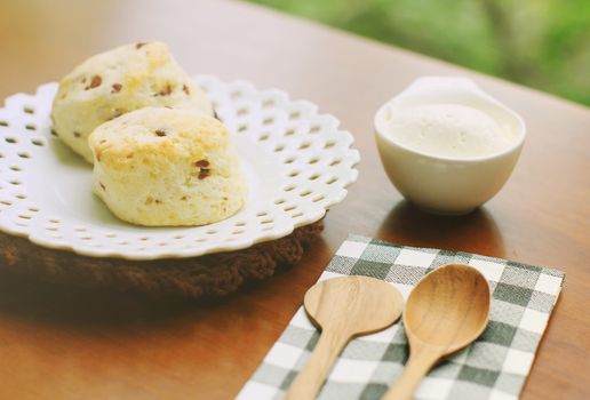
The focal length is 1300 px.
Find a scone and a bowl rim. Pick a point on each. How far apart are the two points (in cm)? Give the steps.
Scone: pixel (120, 90), depth ≈ 54.9 cm
Bowl rim: pixel (456, 159), depth ≈ 52.0 cm
Offset in the image plane ≈ 14.2 cm
Depth offset = 54.9 - 52.0 = 2.9 cm
Total distance = √(offset in the image plane² + depth offset²) = √(14.2² + 2.9²) = 14.5 cm
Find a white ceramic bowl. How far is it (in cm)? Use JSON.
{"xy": [446, 170], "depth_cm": 52.2}
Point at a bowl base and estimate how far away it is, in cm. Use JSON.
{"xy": [445, 212], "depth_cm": 54.1}
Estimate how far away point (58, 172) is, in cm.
54.3
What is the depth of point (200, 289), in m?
0.48
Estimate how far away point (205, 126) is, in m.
0.51
